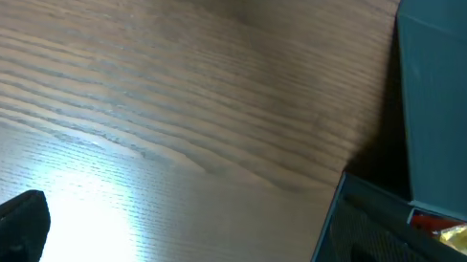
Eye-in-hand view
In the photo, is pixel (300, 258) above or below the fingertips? Below.
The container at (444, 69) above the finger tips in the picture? Yes.
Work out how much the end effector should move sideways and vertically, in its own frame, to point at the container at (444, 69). Right by 24.7 centimeters, down by 3.3 centimeters.
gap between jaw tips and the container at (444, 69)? 32.5 centimeters.
